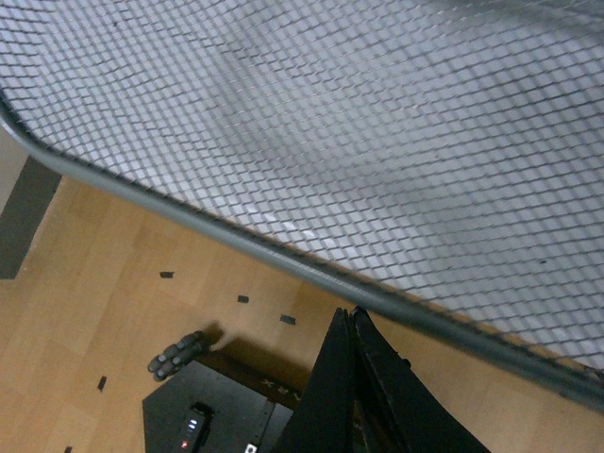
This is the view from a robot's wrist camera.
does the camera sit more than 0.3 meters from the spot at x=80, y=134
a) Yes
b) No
b)
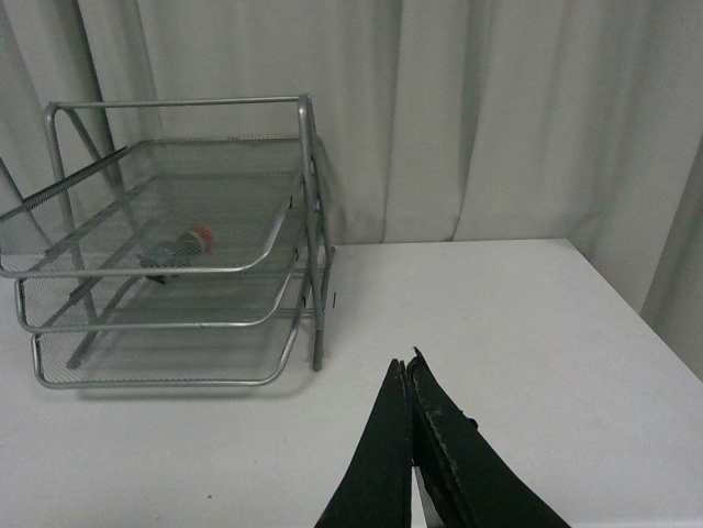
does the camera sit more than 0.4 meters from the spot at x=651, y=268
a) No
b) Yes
b)
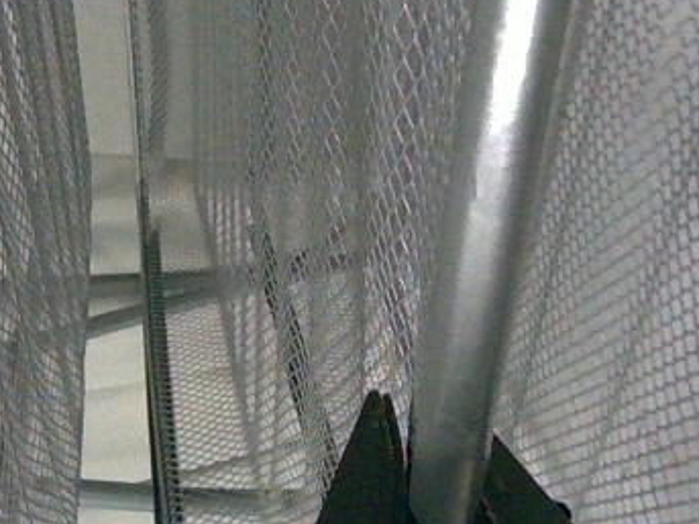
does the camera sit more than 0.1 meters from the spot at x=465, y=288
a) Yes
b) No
b)
